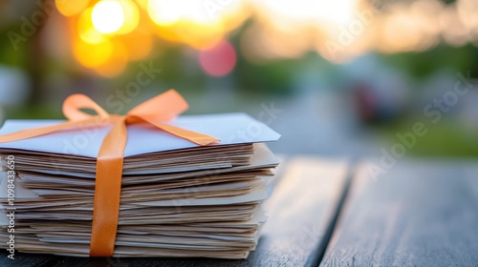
Input: In this picture, how far from the camera is point (55, 144), in centimetres?
Output: about 70.1 cm
Input: what's the real distance the ribbon tail at (108, 191) to point (237, 217)
I need it in centimetres.
Output: about 9.6 cm
Input: depth from camera for the ribbon loop at (162, 107)
I need it in centimetres.
Output: about 73.0 cm
Input: What's the straight distance from the ribbon loop at (162, 107) over to point (233, 159), in centimetres?
Output: about 7.5 cm
Input: depth of the ribbon tail at (108, 191)
I need it in centimetres.
Output: about 69.7 cm
Input: How far is point (233, 159) from where the picture was taken, in centimetres?
Output: about 69.7 cm
